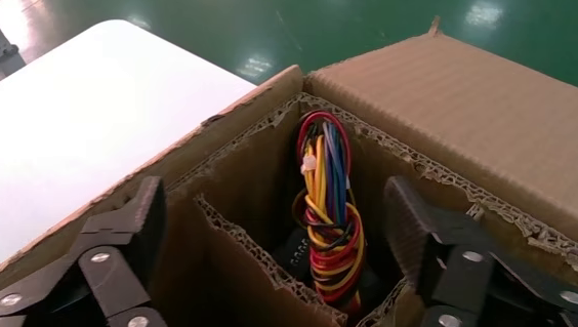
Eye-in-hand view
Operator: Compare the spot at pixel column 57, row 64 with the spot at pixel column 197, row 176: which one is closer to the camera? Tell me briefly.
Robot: The spot at pixel column 197, row 176, I think.
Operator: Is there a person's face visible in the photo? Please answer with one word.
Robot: No
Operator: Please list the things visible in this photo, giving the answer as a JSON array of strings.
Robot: ["cardboard box", "bundle of coloured cables", "white tabletop", "green floor", "black gripper fingers"]
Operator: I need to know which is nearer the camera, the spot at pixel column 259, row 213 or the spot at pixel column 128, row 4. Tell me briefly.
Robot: I'd say the spot at pixel column 259, row 213.
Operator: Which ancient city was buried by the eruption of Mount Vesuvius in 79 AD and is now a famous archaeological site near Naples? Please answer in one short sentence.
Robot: The city was Pompeii.
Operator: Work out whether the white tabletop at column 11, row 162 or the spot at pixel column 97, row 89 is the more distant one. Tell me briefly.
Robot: The spot at pixel column 97, row 89 lies farther out.
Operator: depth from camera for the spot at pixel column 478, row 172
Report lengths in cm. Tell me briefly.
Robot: Looks like 20.0 centimeters.
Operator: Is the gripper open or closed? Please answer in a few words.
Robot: The gripper is open.
